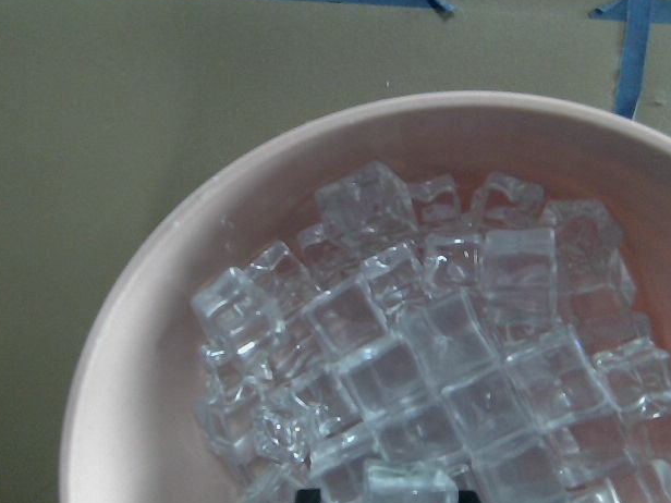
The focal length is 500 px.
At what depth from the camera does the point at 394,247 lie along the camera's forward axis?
160 mm

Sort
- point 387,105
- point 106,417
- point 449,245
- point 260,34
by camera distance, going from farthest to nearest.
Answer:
point 260,34 → point 449,245 → point 106,417 → point 387,105

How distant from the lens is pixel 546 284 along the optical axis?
153mm

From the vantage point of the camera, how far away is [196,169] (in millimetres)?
228

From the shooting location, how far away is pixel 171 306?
14.8 cm

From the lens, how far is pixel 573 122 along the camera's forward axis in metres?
0.115

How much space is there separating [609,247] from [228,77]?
16.7cm

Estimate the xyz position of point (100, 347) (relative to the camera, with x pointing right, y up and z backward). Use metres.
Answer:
(-0.059, -0.024, -0.129)

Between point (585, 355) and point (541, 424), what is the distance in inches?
0.98

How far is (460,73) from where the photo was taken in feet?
0.699

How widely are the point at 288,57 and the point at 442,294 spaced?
0.423 ft

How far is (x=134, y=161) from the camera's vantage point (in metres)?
0.230

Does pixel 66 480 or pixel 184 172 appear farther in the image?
pixel 184 172

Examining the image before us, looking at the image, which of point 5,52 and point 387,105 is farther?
point 5,52

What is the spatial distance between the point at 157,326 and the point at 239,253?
3.3 cm

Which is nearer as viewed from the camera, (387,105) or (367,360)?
(387,105)

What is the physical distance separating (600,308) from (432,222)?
2.30 inches

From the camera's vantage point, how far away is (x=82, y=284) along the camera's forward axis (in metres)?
0.236

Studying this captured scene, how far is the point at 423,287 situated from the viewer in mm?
159

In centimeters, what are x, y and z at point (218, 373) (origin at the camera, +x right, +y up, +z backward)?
(-3.9, -4.1, -17.1)

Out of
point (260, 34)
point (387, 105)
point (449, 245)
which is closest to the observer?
point (387, 105)

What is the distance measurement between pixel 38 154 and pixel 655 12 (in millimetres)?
276

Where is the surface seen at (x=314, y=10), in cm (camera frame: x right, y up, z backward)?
(-0.9, 10.5, -21.8)
